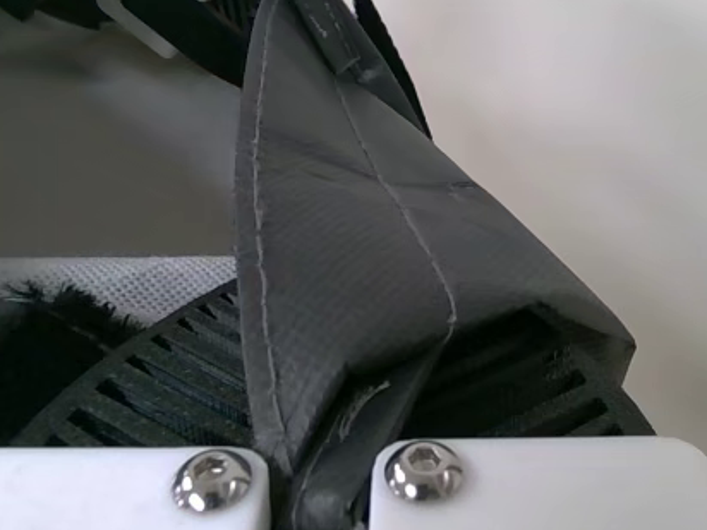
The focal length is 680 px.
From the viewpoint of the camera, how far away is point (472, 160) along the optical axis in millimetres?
478

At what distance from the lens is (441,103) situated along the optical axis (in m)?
0.480

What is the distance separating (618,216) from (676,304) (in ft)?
0.188

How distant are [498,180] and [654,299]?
0.451 ft

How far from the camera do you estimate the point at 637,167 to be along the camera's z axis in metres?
0.338

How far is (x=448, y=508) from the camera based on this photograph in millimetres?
64

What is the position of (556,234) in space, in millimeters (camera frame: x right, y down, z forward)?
(132, -20, 428)

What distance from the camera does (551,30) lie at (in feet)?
1.139

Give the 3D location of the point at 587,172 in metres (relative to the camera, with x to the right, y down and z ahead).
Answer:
(0.134, -0.053, 0.373)

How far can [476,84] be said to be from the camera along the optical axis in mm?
431

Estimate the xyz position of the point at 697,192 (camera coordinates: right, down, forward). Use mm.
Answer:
(165, -34, 310)

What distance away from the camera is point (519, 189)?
0.443m

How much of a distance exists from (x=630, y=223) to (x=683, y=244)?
34mm

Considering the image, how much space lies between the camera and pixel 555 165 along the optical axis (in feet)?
1.305

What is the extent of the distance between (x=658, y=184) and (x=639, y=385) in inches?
5.99

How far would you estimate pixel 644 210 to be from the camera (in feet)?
1.141
